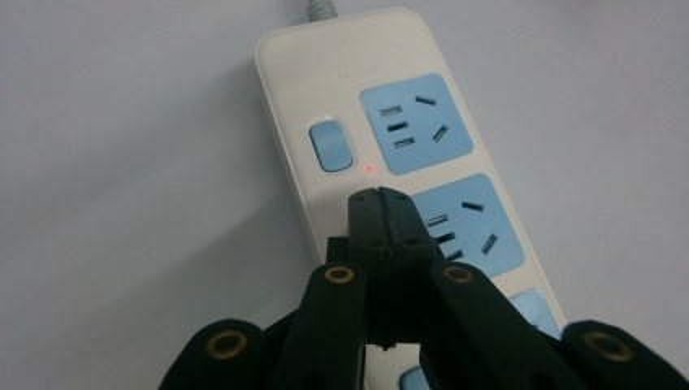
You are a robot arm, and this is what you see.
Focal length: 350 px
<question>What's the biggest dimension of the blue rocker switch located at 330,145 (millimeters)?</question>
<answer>18</answer>
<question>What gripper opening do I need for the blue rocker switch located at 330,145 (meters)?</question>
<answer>0.012</answer>
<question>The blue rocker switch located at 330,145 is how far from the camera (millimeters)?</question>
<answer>120</answer>
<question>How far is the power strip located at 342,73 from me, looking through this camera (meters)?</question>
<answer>0.128</answer>
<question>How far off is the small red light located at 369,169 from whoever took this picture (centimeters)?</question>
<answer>11.9</answer>
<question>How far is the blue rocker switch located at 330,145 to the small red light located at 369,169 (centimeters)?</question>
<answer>1.6</answer>
